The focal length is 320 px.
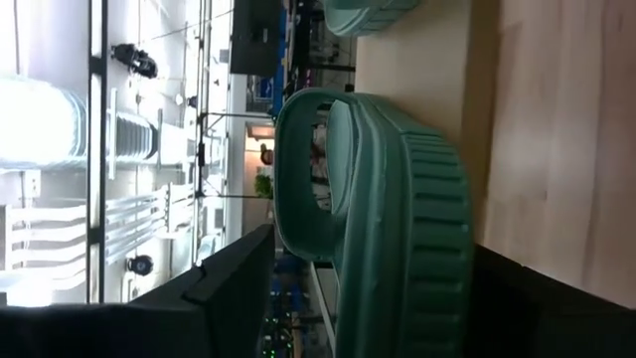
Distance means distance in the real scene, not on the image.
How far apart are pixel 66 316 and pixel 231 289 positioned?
0.113 ft

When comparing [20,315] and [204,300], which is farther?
[204,300]

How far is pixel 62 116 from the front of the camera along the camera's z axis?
7.949ft

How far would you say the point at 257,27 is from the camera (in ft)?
9.288

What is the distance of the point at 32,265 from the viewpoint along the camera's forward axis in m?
2.752

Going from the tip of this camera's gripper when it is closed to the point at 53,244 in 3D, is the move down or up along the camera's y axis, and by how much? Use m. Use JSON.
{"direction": "down", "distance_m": 0.523}

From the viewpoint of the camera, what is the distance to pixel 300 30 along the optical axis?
9.157 ft

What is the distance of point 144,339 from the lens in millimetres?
40

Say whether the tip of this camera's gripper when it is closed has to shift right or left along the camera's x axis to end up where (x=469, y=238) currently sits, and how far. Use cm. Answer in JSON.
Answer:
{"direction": "right", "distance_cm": 2.3}

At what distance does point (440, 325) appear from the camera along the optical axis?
69 mm

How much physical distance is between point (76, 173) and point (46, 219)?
47.2 centimetres

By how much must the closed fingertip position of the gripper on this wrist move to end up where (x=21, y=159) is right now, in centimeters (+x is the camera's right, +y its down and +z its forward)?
(-198.4, -16.8, 199.0)

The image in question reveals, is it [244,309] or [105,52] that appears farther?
[105,52]

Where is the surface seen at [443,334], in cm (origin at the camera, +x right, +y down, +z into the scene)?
(2.6, 3.3, 6.9)

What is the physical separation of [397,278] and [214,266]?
1.64 inches

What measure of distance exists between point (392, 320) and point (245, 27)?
3.153 meters

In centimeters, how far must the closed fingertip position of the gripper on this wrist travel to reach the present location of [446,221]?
4.2

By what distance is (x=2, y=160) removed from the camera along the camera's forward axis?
197.3cm

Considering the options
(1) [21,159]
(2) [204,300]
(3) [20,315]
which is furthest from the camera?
(1) [21,159]

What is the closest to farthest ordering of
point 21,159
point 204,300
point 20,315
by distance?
point 20,315 < point 204,300 < point 21,159

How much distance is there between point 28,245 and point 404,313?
3.714m

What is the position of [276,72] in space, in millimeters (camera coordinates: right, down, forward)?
(-401, -998, 2919)

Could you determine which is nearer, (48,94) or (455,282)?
(455,282)

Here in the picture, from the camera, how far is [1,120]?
1934mm

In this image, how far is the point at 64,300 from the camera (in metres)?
2.741

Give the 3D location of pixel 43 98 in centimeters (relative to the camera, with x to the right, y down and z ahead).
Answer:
(-194.3, -58.2, 222.8)
